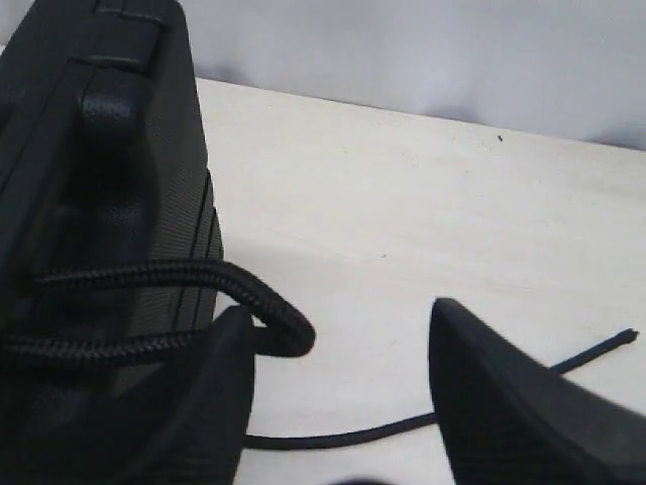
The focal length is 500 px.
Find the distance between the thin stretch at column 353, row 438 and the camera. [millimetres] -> roughly 314mm
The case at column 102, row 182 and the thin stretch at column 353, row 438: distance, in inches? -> roughly 9.0in
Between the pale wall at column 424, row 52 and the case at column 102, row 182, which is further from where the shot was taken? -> the pale wall
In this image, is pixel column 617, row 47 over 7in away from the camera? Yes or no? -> yes
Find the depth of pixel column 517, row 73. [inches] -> roughly 17.2in
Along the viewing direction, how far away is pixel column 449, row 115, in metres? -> roughly 0.487m
